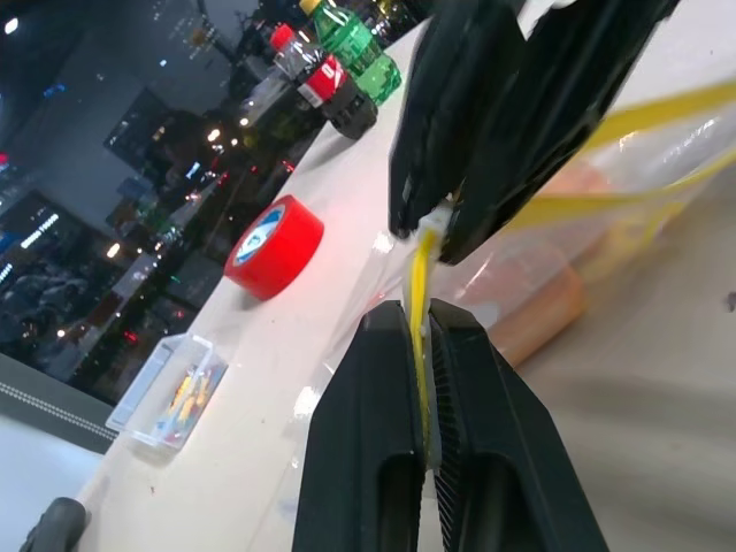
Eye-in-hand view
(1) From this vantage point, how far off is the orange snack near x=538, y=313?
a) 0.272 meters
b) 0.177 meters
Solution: b)
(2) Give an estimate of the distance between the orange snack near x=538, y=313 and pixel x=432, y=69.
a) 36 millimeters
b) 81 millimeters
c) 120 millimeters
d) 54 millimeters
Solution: c)
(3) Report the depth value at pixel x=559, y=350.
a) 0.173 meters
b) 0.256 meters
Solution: a)
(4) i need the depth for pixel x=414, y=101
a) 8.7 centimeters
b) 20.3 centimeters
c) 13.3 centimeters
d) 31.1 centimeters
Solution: a)
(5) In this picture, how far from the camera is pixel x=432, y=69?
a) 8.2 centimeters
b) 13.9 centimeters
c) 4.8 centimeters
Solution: a)
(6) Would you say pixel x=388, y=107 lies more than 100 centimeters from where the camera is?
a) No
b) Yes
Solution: a)
